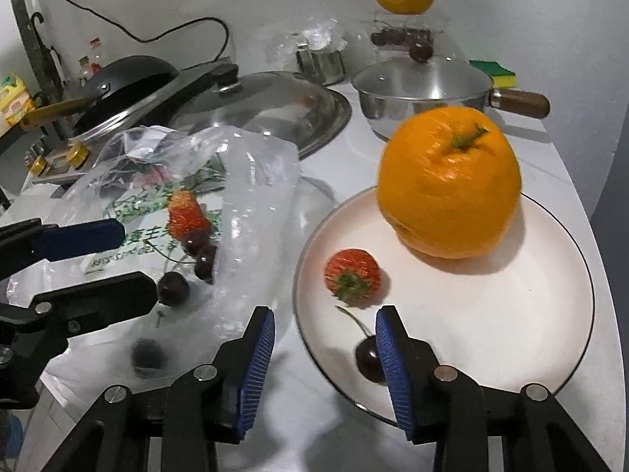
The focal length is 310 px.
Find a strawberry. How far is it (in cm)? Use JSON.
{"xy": [353, 279], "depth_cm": 17.5}
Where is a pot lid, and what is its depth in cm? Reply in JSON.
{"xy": [440, 79], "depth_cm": 31.2}
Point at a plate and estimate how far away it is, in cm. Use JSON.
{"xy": [510, 315], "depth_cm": 16.4}
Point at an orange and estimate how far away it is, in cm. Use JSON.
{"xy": [449, 180], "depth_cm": 14.3}
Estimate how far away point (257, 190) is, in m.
0.217
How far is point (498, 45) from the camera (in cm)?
44.8
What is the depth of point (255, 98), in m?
0.370
